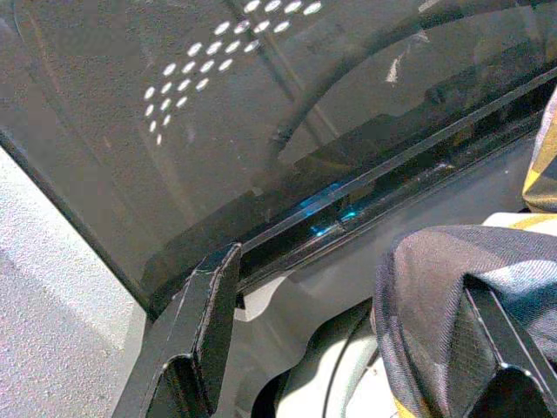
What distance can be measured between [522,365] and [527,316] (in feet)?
0.060

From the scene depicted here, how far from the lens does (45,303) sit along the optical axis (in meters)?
0.390

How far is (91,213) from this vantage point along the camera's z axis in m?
0.241

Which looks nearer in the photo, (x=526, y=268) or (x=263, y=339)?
(x=526, y=268)

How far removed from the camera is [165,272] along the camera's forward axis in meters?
0.271

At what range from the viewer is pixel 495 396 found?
6.9 cm

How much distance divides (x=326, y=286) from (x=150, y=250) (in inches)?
5.42

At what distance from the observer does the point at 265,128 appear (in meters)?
0.250

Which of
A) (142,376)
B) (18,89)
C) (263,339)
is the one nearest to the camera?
(142,376)

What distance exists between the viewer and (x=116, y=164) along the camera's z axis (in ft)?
0.766

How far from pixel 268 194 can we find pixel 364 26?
0.136 meters

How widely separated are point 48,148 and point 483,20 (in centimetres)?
31.2

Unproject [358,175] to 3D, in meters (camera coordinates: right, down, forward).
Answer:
(0.060, -0.026, 0.278)

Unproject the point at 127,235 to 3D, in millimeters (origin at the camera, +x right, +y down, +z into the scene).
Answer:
(-112, 19, 253)

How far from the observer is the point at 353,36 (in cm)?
23.9

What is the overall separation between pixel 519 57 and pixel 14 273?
51.5 centimetres

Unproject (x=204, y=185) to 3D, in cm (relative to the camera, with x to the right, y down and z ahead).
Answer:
(-5.6, -1.7, 25.5)

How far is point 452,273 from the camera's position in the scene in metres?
0.081

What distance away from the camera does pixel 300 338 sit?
280 mm

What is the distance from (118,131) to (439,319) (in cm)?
21.7

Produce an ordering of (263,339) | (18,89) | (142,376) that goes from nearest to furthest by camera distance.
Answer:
(142,376) → (18,89) → (263,339)

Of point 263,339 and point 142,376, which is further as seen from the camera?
point 263,339

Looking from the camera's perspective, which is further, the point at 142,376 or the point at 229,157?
the point at 229,157
